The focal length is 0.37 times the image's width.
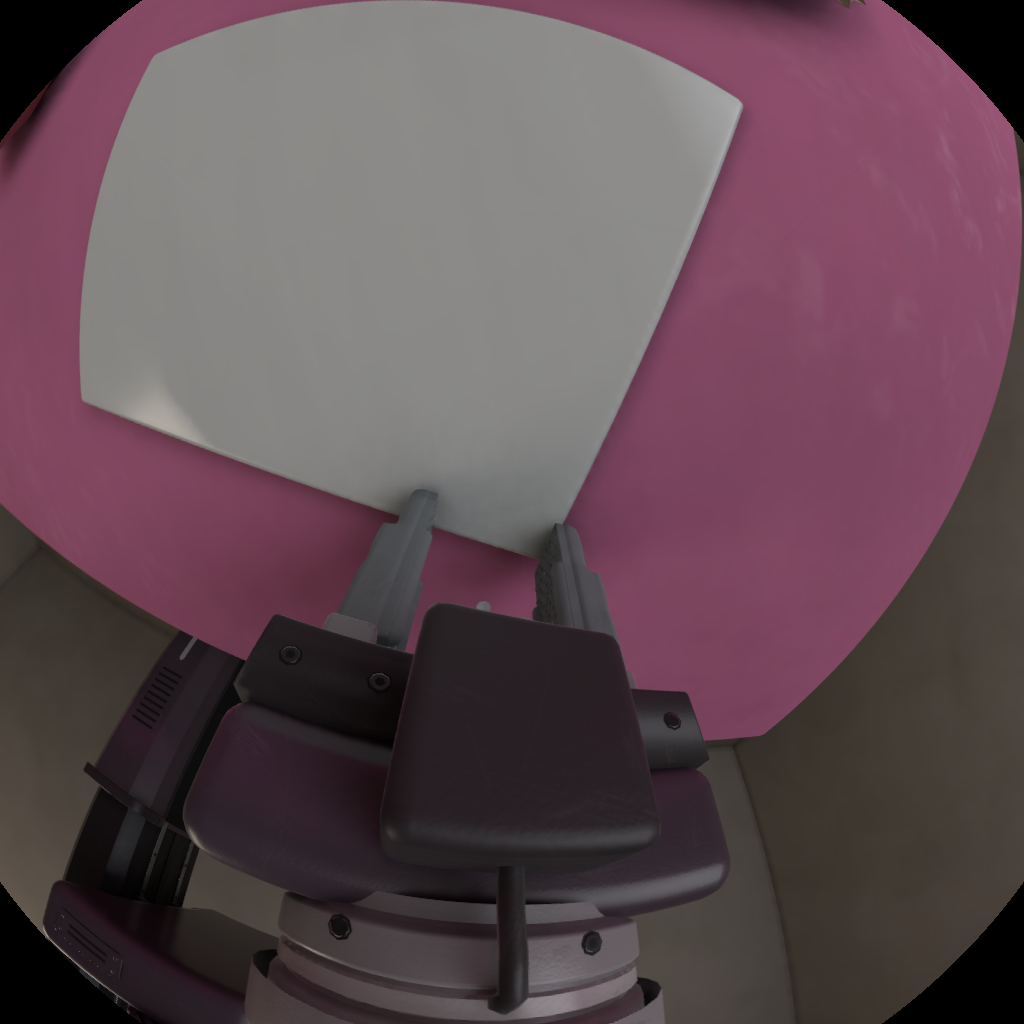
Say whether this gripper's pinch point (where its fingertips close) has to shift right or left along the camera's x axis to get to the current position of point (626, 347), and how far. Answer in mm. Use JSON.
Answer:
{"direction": "right", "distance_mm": 49}

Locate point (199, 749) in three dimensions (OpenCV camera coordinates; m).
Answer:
(-0.424, 0.322, 0.319)

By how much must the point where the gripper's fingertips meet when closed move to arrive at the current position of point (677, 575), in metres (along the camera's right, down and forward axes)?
(0.093, 0.022, 0.021)

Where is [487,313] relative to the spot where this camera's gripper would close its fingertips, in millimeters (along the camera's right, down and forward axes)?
(1, -75, -44)

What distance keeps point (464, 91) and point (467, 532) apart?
173 millimetres

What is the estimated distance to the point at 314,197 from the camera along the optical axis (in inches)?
3.50

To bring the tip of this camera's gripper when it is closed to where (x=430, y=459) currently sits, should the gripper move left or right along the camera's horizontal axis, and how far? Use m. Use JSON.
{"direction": "left", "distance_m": 0.021}

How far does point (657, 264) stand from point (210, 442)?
0.198 metres

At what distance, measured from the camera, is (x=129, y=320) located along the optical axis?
10.1cm

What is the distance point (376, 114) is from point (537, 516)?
170 millimetres

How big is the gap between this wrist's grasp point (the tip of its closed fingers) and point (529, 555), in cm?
2.0

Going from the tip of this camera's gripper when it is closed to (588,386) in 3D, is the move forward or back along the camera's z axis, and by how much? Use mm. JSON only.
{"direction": "back", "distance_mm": 31}

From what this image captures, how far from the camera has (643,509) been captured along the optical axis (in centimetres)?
16.0

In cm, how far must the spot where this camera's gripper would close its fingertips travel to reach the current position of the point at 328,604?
10.8

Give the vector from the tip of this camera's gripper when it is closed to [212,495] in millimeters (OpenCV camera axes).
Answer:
(-150, -19, 1)

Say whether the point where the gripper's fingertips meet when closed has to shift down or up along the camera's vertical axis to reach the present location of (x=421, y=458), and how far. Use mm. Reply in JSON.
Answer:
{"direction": "up", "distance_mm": 30}

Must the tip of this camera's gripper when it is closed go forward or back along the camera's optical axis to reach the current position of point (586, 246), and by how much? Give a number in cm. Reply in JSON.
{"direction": "back", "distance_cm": 5.6}

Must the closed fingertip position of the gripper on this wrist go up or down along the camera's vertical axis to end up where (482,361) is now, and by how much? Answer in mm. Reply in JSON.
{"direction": "up", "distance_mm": 61}

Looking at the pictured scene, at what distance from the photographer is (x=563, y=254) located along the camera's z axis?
10.3cm

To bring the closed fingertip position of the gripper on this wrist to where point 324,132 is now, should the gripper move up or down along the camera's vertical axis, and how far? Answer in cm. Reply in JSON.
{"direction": "up", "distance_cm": 14.5}
